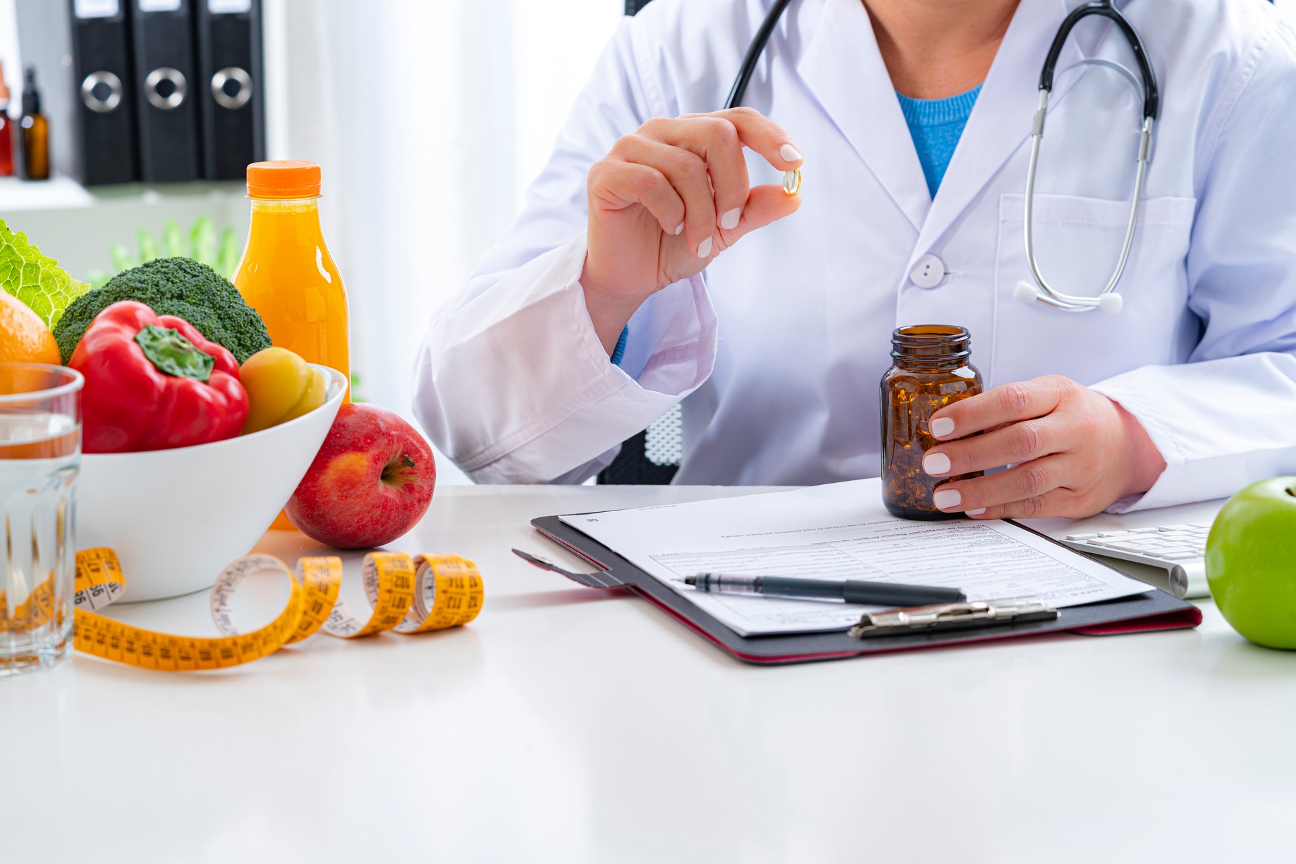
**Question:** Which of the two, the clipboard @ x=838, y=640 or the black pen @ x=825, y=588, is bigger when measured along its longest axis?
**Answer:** clipboard

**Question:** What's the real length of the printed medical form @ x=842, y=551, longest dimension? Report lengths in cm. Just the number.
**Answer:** 30.5

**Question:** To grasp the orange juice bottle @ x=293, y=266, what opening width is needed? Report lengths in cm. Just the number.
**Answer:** 5.5

